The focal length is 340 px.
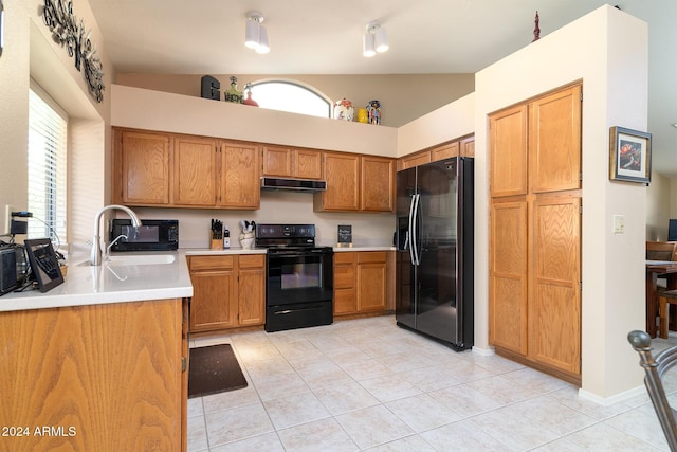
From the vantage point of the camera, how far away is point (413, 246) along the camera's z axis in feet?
11.6

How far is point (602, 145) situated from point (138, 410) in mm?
2848

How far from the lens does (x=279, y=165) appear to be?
13.2 ft

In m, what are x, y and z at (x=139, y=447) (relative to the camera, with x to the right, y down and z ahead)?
(-0.67, 0.74, 1.12)

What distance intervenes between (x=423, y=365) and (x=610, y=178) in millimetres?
1896

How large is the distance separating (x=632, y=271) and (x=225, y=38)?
12.5 feet

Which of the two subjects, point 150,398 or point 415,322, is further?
point 415,322

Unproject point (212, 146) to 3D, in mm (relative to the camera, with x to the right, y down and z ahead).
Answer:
(-1397, -877, 3715)

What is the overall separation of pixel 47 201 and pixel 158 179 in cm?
116

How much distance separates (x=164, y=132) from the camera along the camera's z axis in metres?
3.53

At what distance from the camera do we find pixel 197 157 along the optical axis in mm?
3650

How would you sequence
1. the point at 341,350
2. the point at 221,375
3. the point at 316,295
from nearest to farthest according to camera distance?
the point at 221,375
the point at 341,350
the point at 316,295

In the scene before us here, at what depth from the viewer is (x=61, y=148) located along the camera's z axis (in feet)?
8.78

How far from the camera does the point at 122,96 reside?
3.31 meters

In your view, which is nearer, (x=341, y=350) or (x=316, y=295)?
(x=341, y=350)

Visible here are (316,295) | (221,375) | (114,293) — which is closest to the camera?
(114,293)

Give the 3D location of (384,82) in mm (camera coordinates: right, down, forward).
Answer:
(671, -2099, 4902)

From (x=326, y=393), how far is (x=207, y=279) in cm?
180

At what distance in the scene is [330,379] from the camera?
2494 millimetres

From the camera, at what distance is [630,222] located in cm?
228

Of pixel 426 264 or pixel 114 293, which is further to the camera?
pixel 426 264

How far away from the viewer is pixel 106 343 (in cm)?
109

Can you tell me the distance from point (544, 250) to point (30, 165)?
3559mm
